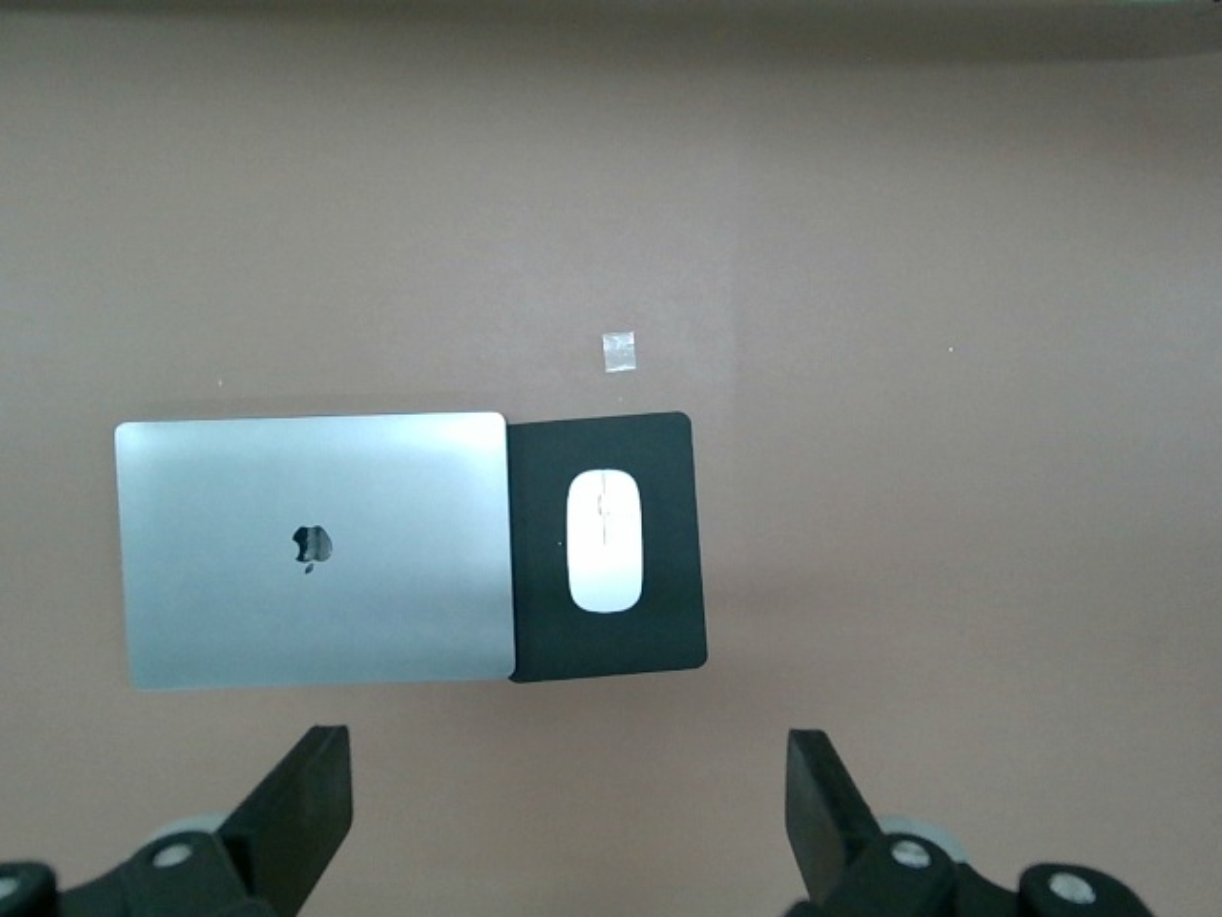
<question>If you extend the line from the white mouse through the laptop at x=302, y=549 beyond the laptop, does it keep heading right or left horizontally?</question>
<answer>left</answer>
<question>After turning the image 90 degrees counterclockwise, is the white mouse above or below the laptop?</question>
<answer>above</answer>
<question>If the laptop were tagged 'small' and the white mouse tagged 'large', would the tags be wrong?</question>
<answer>yes</answer>
<question>Is it a mistake to think the laptop is larger in real life than the white mouse?</question>
<answer>no</answer>
